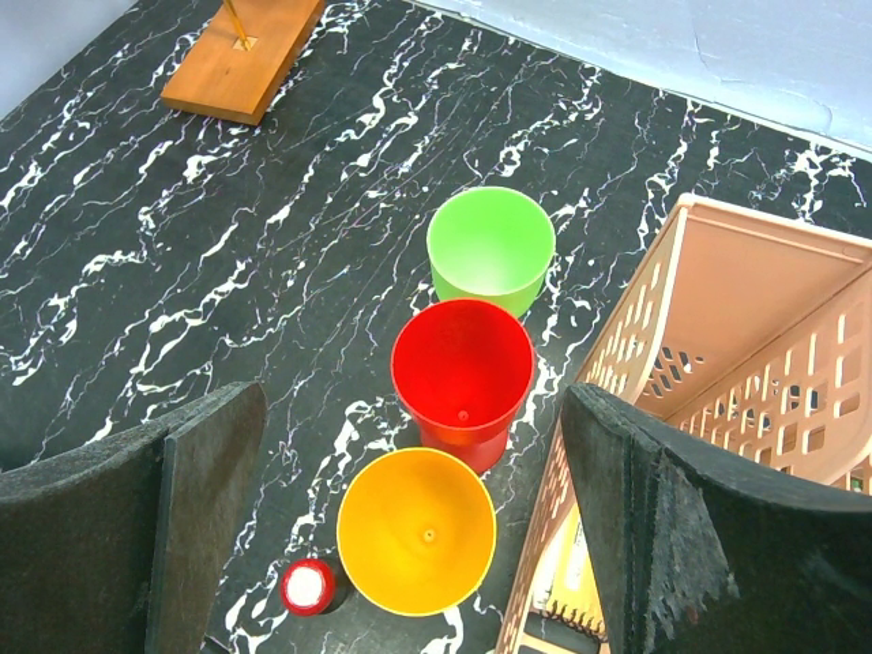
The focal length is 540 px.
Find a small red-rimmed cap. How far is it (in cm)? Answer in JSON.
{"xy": [307, 586], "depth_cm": 34.7}
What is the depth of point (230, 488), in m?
0.13
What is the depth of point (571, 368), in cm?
48.0
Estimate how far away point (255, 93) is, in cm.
60.6
